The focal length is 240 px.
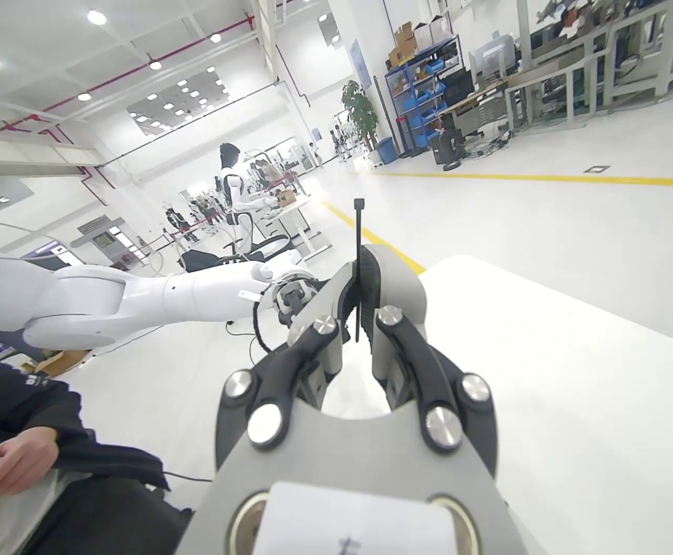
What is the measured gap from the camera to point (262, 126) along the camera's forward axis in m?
6.25

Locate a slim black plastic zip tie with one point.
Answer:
(357, 232)

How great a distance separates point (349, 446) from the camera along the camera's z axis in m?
0.06

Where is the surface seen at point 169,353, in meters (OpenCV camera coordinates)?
(-1.926, 0.965, 2.407)

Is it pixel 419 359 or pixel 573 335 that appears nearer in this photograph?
pixel 419 359

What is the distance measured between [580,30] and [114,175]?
8847 millimetres

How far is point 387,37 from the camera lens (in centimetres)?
438.3

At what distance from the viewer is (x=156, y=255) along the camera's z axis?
5172mm

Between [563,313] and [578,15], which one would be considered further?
[578,15]

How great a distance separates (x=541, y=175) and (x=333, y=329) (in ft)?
9.32

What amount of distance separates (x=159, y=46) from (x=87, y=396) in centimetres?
648.5

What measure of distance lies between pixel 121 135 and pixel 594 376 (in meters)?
8.53

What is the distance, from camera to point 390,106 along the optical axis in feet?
15.82

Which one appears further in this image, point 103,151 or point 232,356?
point 103,151

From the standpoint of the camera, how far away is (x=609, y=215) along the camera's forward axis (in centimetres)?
145.2

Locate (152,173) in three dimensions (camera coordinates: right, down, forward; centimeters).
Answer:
(-511.9, -216.5, 585.9)

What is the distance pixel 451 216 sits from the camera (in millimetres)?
2288

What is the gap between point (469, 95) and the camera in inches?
141.30
